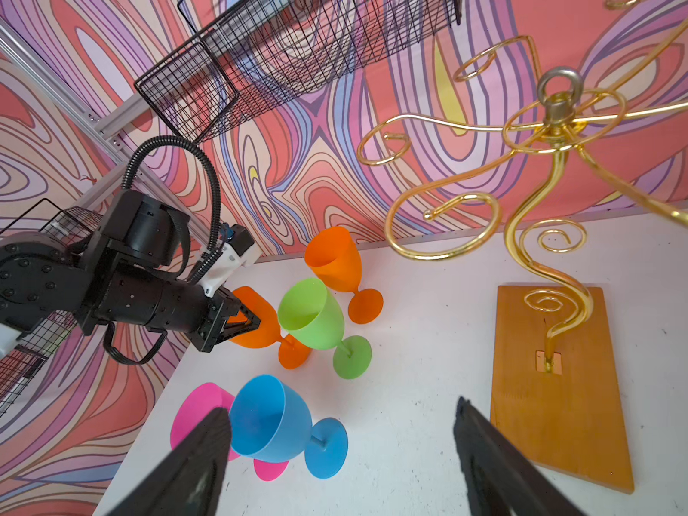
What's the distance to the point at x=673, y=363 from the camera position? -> 326 millimeters
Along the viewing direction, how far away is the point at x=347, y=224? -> 701 millimeters
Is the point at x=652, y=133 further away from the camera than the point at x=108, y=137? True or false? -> False
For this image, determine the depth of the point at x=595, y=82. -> 382 millimeters
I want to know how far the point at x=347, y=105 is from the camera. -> 499 millimeters
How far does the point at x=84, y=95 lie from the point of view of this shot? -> 629 millimeters
